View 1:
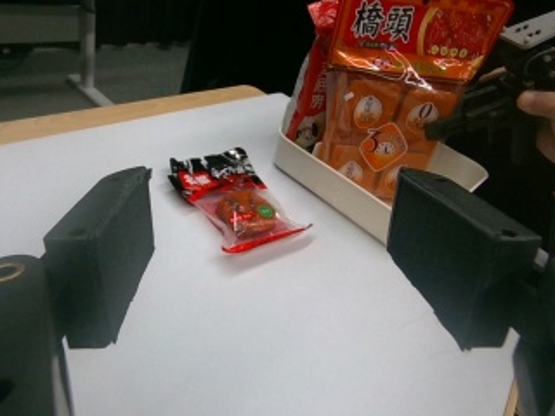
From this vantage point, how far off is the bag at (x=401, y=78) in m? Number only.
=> 0.432
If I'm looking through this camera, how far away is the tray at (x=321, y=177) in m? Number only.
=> 0.464
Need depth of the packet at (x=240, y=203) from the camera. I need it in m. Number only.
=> 0.391
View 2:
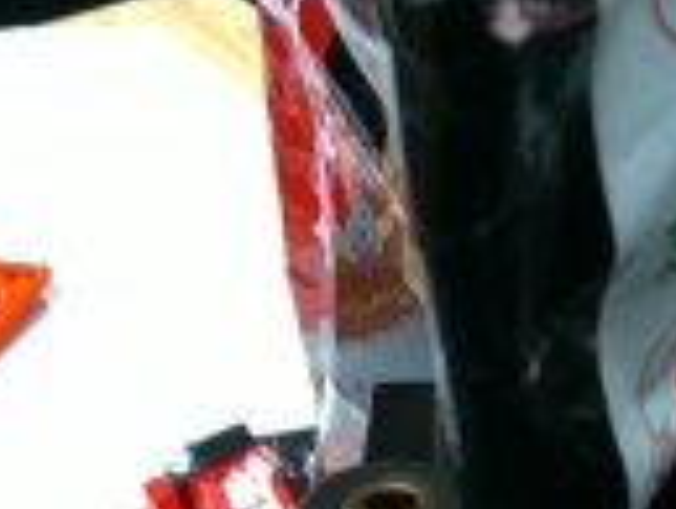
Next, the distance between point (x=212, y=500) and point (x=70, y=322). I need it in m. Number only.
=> 0.129
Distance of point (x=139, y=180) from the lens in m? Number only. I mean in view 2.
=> 0.579
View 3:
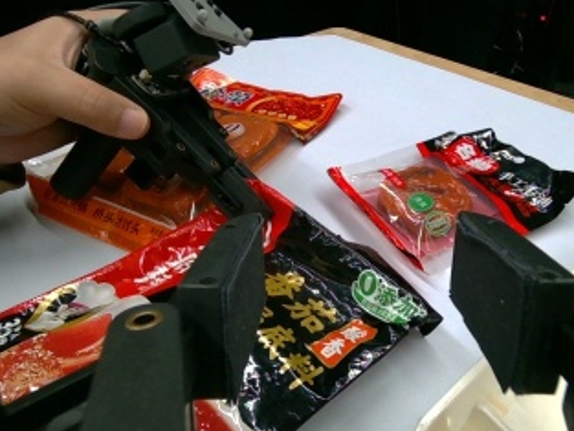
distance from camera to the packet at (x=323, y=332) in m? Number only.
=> 0.192
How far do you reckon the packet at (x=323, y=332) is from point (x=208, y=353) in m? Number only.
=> 0.129
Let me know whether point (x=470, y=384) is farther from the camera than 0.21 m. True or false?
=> False.
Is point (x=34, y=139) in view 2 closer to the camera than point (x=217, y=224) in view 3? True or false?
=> False.
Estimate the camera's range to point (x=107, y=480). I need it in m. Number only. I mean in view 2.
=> 0.429
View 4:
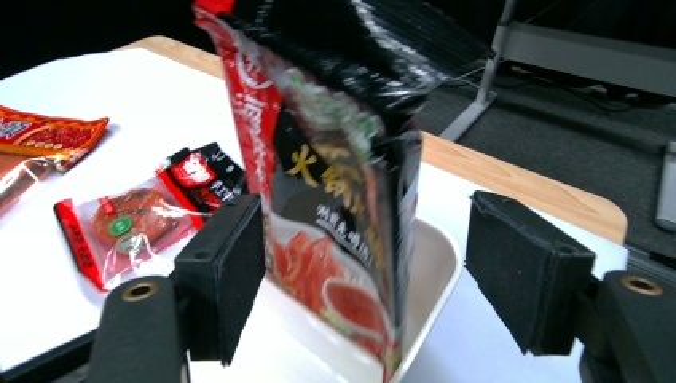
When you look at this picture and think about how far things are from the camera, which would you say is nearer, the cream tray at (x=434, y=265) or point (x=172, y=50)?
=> cream tray at (x=434, y=265)
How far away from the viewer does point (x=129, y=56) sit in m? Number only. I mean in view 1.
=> 2.234
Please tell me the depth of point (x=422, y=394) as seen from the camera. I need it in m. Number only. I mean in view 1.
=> 0.313
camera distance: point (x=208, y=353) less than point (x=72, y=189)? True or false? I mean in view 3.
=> True.
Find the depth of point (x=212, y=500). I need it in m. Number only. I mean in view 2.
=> 0.404
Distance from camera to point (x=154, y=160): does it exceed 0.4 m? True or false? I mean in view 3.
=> False.
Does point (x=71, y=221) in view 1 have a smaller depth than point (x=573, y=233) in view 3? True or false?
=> True.
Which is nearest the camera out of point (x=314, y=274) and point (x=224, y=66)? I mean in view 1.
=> point (x=314, y=274)
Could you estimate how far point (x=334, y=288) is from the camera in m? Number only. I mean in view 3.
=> 0.211
